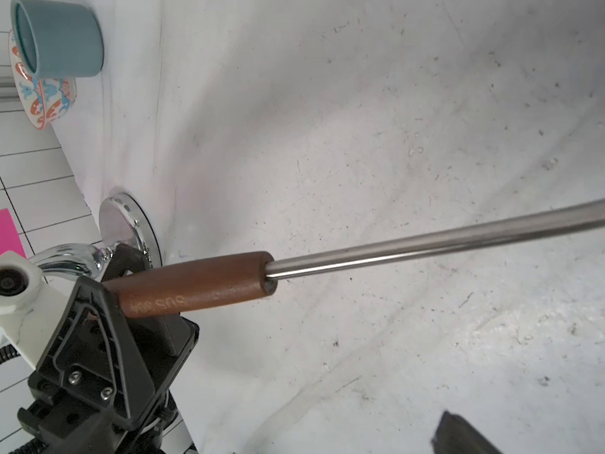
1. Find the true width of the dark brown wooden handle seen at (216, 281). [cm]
2.0
